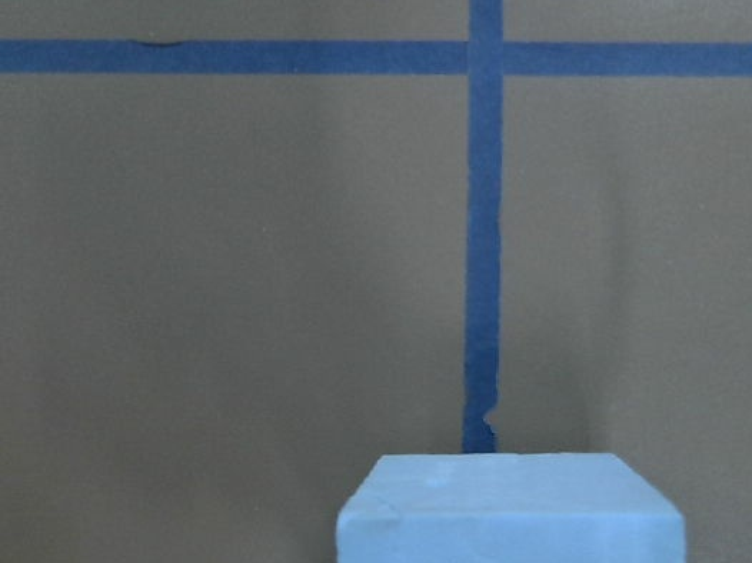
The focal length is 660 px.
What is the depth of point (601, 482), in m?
0.139
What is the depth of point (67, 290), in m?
0.191
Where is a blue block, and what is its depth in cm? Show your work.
Position in the image: (491, 537)
Endpoints: (338, 538), (684, 538)
Size in pixels = 684 - 338 = 346 px
True size ≈ 6.2 cm
Distance = focal length · true size / size in pixels = 660 · 6.2 / 346 = 11.8 cm
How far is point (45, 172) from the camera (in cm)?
19.2
